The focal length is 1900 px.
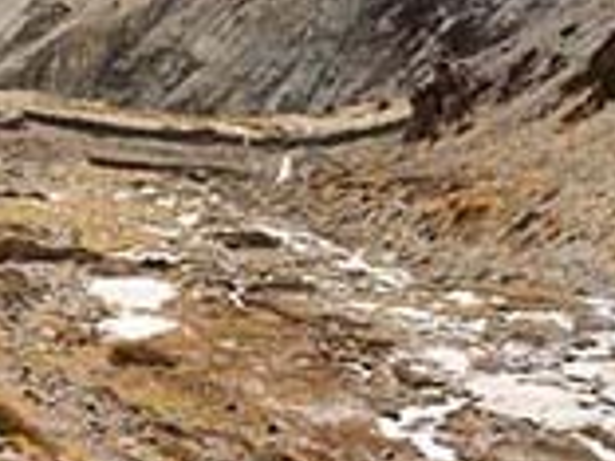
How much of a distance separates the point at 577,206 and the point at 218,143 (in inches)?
1206

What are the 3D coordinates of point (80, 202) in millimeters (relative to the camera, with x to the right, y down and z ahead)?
(-6233, -742, 52589)

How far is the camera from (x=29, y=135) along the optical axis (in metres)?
72.4

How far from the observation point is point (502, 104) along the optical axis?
57003mm

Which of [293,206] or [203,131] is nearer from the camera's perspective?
[293,206]

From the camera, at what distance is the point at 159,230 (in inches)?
1898

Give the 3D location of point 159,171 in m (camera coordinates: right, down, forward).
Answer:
(-4.98, -1.99, 64.72)

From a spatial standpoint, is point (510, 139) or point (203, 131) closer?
point (510, 139)

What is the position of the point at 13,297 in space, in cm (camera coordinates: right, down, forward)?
(-524, 123, 3400)

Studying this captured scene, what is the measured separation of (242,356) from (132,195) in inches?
1059

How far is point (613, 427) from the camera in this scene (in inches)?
1075

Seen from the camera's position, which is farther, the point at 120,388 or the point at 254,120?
the point at 254,120

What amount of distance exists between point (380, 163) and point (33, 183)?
412 inches

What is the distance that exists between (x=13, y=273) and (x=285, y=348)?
24.1 ft

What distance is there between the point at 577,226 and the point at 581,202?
1.37m

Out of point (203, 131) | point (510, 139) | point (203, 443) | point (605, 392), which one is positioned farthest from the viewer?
point (203, 131)

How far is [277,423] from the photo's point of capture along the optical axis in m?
26.4

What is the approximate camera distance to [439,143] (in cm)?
5800

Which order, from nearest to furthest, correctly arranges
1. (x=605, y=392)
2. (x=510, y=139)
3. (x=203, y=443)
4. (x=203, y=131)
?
(x=203, y=443) → (x=605, y=392) → (x=510, y=139) → (x=203, y=131)

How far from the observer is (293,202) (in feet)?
181

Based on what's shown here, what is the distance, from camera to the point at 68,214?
4854 cm

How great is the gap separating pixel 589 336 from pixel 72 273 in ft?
36.4

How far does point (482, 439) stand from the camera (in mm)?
26338
